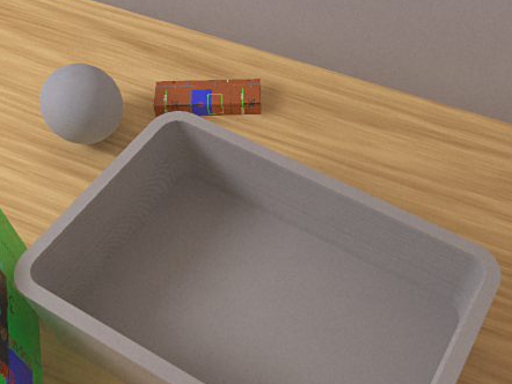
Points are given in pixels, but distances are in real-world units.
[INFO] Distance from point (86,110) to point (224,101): 10.2 cm
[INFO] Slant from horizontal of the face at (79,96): 37 deg
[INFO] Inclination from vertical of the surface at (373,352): 90 deg
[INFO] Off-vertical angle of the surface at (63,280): 0 deg
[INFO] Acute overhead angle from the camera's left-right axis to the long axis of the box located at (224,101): 1 deg
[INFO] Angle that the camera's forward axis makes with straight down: 37 deg
